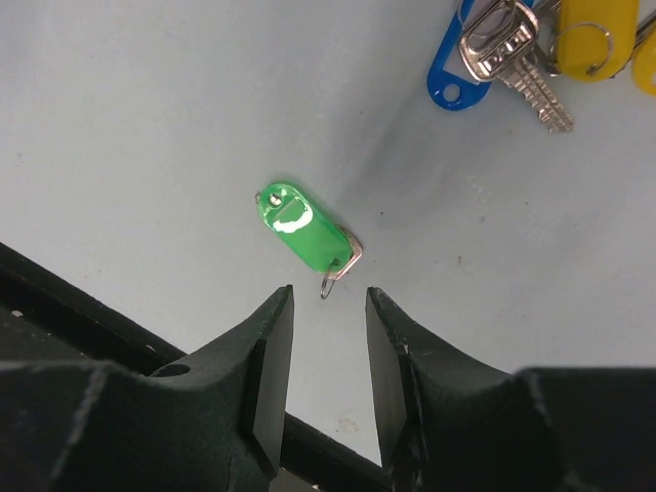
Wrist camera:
Which direction, right or left from the camera's perspective, does the yellow-tagged key at (596, 28) travel if someone pushes it directly toward the green-tagged key at (324, 245)?
Left.
If the arm must grab whichever item is horizontally nearer the left edge of the image, which does it take, the green-tagged key at (324, 245) or the yellow-tagged key at (596, 28)?
The green-tagged key.
In a top-to-bottom list of what's in the photo, would the green-tagged key at (324, 245) be placed after the yellow-tagged key at (596, 28)?
Yes.
